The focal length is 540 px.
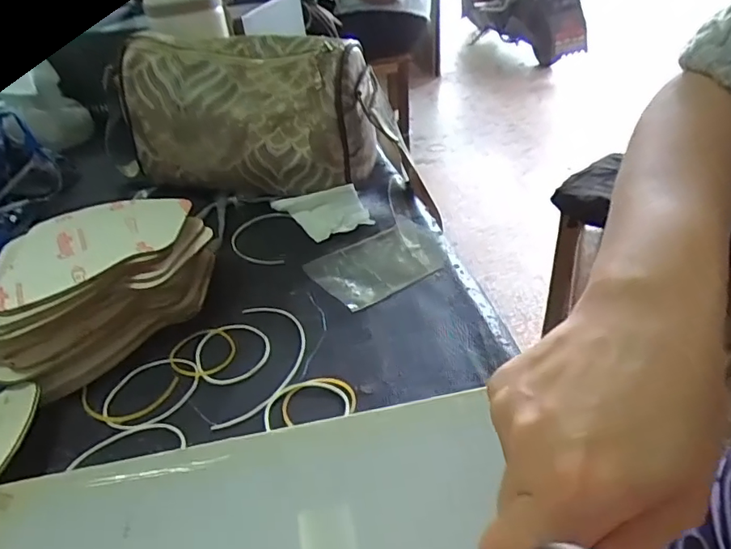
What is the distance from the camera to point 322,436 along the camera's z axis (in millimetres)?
286

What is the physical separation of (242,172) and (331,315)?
0.611ft

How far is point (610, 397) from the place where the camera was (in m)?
0.183

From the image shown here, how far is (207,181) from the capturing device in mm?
529

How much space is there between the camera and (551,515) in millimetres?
173

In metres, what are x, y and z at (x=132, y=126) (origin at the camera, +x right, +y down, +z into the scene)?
(-0.222, -0.141, 0.516)

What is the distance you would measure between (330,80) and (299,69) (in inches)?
1.95

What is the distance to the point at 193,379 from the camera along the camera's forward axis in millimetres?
356

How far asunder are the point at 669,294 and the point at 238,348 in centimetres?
27.2

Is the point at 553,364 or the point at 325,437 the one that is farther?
the point at 325,437

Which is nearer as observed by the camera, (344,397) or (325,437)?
(325,437)

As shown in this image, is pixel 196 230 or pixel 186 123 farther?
pixel 186 123

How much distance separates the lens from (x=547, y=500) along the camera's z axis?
175mm

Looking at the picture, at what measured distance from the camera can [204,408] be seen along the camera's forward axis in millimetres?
334

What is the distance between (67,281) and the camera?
1.129ft

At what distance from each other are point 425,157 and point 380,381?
228.9cm

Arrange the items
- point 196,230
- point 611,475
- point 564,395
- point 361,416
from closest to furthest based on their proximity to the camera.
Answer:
1. point 611,475
2. point 564,395
3. point 361,416
4. point 196,230

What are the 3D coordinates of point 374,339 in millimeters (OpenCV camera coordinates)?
(6, 45, 374)

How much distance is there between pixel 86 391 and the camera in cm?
35.6

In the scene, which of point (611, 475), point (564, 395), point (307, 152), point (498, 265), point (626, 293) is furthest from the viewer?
point (498, 265)

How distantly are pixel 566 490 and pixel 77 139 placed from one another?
0.740 m

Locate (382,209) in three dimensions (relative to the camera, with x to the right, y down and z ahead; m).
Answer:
(0.017, -0.062, 0.519)
